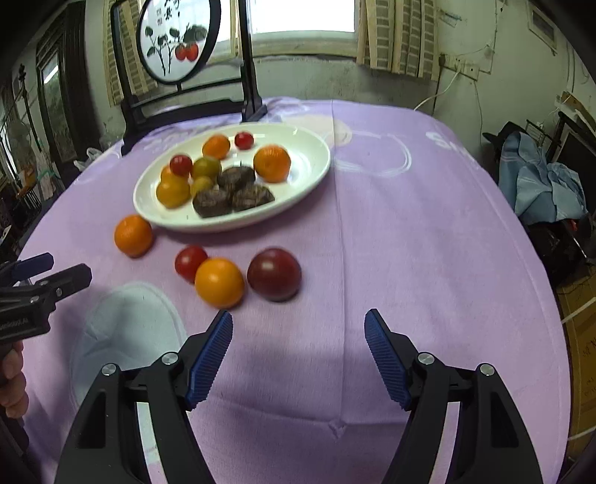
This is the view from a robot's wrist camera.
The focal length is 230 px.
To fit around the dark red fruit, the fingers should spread 4.0 centimeters.
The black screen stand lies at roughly 41.3 centimeters from the camera.
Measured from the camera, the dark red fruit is 15.5 centimeters away.
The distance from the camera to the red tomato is 17.4 centimeters.
